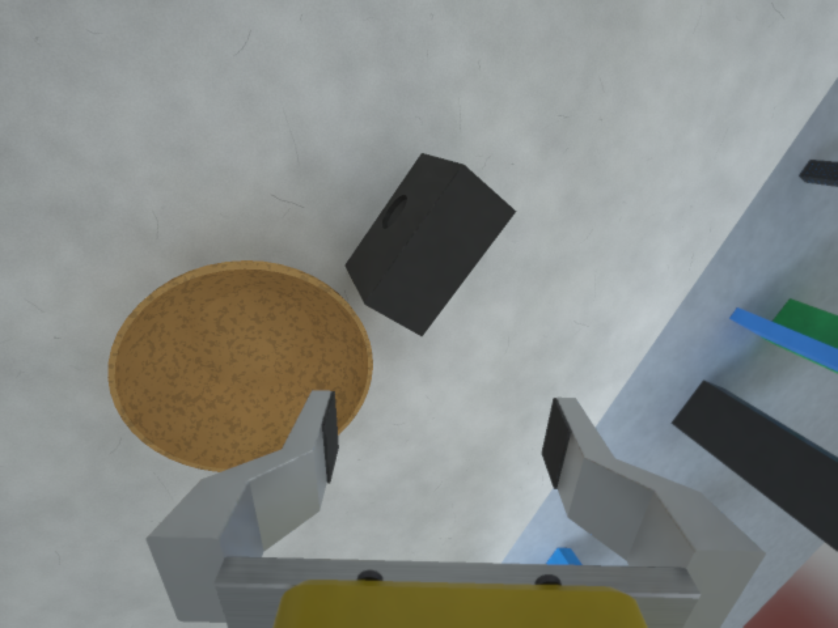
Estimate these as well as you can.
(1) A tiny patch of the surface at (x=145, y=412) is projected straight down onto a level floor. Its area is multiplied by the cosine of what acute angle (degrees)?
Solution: about 71°
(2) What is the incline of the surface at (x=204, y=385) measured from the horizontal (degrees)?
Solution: about 41°
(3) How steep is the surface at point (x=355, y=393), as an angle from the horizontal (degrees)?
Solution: about 75°
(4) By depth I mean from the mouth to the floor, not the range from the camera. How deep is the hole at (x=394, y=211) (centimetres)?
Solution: about 0.3 centimetres
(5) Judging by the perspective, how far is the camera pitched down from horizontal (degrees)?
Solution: about 59°
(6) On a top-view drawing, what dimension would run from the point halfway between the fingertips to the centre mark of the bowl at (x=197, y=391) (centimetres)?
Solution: about 6.7 centimetres
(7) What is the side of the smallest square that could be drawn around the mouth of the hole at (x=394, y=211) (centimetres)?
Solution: about 2.0 centimetres
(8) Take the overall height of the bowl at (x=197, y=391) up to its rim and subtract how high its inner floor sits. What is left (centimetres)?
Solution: about 3.7 centimetres
